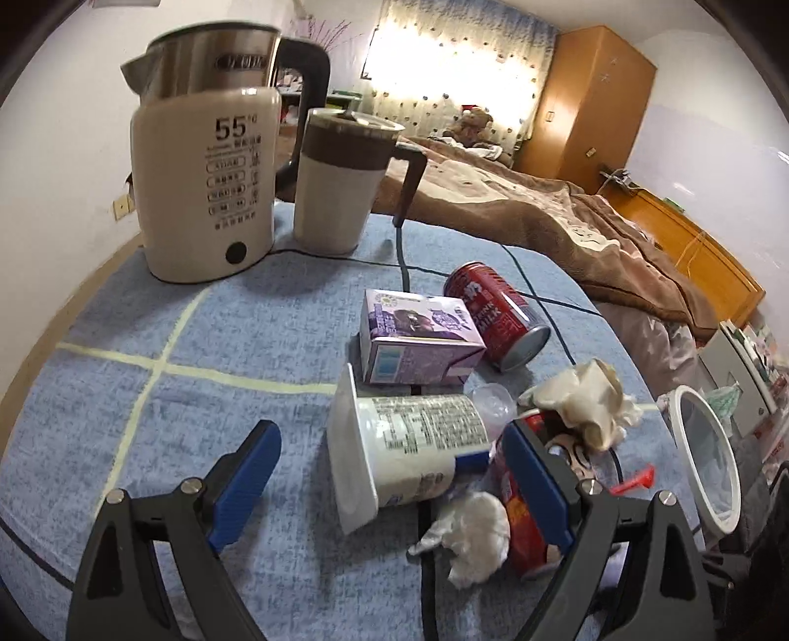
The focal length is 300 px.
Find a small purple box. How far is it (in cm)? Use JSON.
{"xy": [414, 339], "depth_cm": 16.8}
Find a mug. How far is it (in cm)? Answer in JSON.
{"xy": [349, 150], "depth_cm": 21.2}
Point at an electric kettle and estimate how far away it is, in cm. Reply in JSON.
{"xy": [206, 116], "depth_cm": 13.5}
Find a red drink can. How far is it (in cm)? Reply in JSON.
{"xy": [513, 330], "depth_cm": 19.7}
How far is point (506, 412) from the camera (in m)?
0.140
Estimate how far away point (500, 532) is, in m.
0.101
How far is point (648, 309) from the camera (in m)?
0.587
